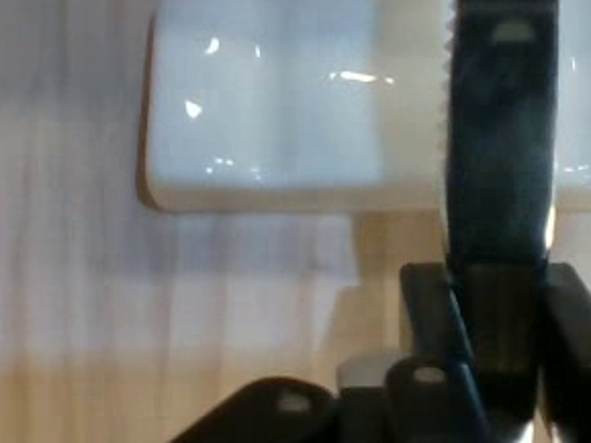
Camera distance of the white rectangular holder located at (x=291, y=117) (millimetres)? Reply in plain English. Looks like 232 mm.
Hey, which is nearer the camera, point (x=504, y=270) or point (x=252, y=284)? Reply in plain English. The nearer one is point (x=504, y=270).
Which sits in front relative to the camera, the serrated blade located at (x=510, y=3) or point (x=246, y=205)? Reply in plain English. The serrated blade located at (x=510, y=3) is closer to the camera.
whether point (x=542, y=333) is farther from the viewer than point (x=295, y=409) Yes.
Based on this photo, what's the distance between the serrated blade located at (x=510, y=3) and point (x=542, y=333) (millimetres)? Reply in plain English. Approximately 45 mm.
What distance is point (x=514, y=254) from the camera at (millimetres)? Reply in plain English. Roughly 172 mm from the viewpoint.
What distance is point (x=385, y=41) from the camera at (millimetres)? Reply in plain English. 234 mm from the camera.
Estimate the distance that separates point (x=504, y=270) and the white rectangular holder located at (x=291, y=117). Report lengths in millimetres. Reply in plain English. Best guess: 72 mm.
